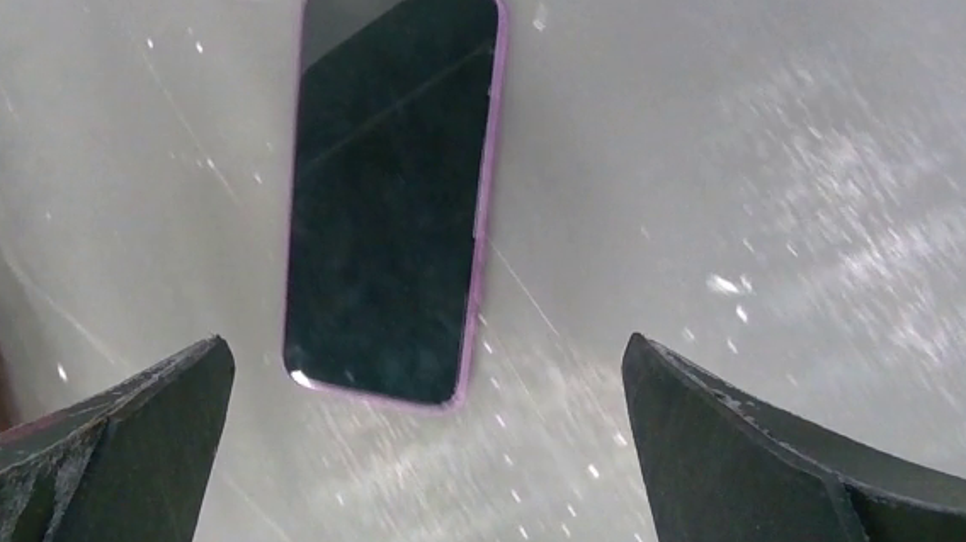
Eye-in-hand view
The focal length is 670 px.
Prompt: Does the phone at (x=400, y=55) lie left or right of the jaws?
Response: Left, that's it.

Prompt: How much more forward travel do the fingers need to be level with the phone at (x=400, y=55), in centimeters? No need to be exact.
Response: Still 12 centimeters.

